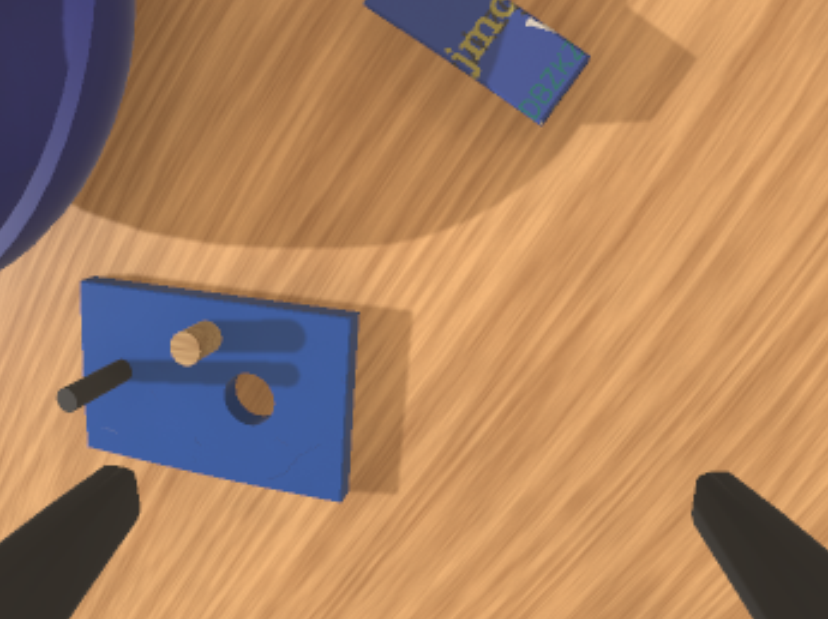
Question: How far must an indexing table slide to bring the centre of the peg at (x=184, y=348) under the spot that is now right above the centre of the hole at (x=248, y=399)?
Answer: 0.8 in

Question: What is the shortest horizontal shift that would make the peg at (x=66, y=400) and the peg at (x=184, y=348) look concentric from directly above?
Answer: 1.3 in

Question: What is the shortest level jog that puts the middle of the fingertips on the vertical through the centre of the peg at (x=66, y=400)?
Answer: 4.2 in

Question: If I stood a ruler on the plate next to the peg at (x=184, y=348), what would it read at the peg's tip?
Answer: 0.5 in

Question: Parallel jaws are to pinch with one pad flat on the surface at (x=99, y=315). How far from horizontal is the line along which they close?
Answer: 90°

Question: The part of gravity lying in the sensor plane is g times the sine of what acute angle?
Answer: 17°

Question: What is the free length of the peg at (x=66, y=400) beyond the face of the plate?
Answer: 1.1 in

